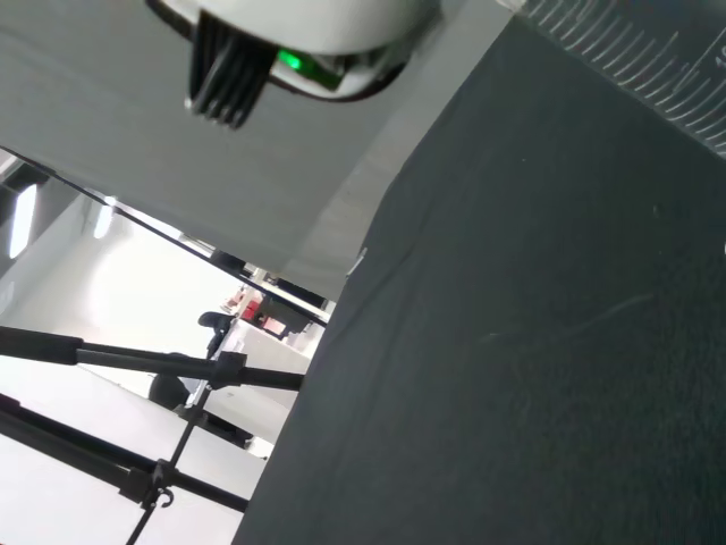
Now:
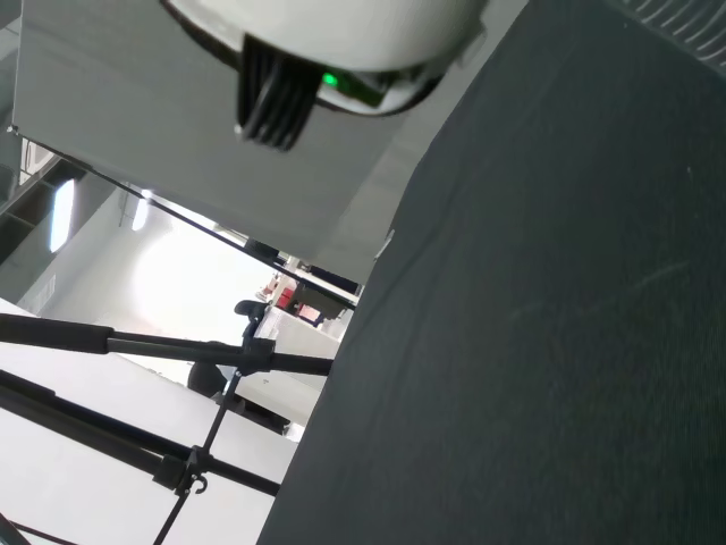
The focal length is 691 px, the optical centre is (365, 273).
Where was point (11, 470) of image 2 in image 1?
out of view
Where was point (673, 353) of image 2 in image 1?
[638, 378]
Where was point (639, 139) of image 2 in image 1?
[607, 175]
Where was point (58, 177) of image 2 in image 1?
[20, 182]
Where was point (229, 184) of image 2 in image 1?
[199, 195]
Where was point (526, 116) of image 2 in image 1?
[499, 144]
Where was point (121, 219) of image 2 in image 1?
[84, 226]
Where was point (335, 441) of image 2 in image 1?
[308, 455]
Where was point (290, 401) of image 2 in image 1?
[255, 415]
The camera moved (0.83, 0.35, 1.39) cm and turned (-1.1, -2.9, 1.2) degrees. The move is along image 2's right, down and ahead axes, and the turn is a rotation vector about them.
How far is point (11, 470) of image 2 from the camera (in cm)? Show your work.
Match in image 1: out of view, so can't triangulate
Estimated depth ≈ 209.2 cm
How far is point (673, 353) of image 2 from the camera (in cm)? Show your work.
Match in image 1: (638, 378)
Lens distortion: small
Corrected for the turn = (638, 378) rotated by (1.1, 2.9, -1.2) degrees = (681, 360)
Disparity in x = 681 - 673 = 8 px, too small to triangulate
Estimated depth ≈ 17.4 cm
